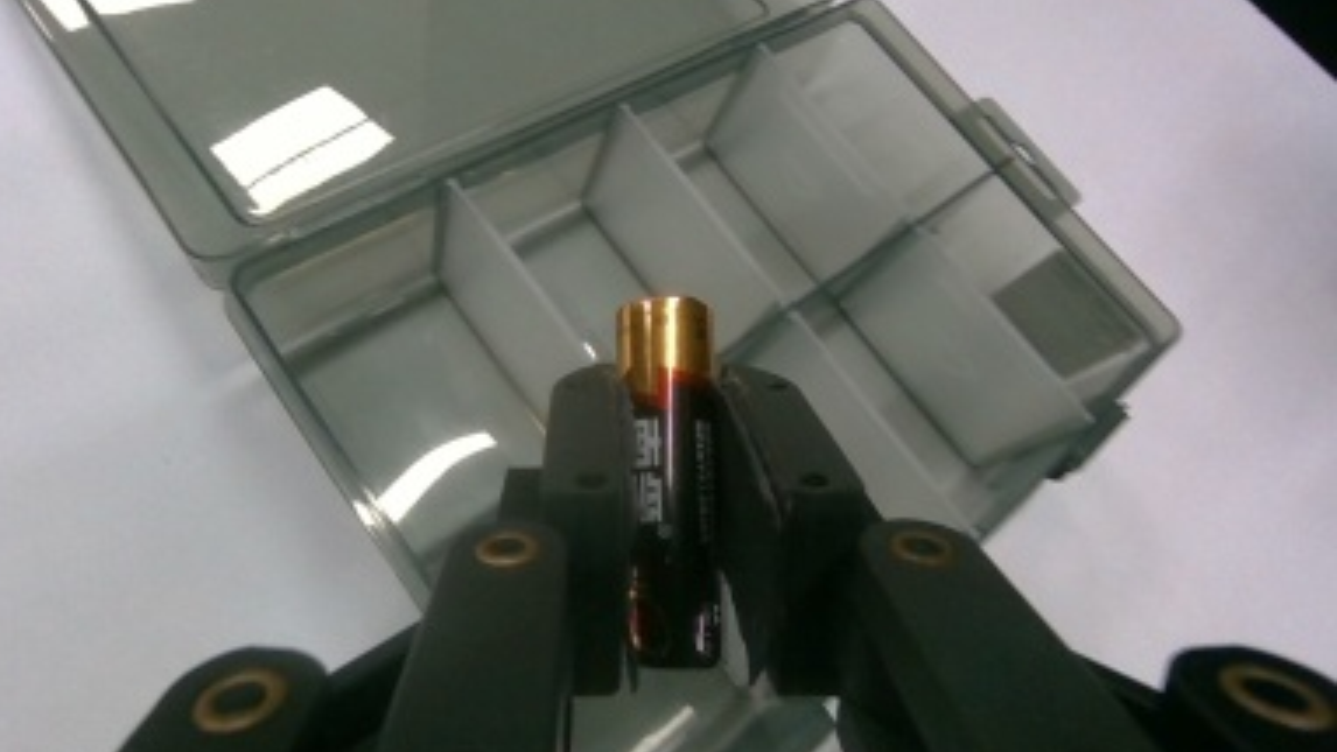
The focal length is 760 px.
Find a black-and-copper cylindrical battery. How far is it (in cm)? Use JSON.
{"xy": [663, 327], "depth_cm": 9.3}
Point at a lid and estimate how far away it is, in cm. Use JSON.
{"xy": [299, 82], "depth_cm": 20.8}
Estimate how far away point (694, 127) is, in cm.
22.9
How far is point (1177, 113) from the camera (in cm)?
31.0
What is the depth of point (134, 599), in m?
0.153
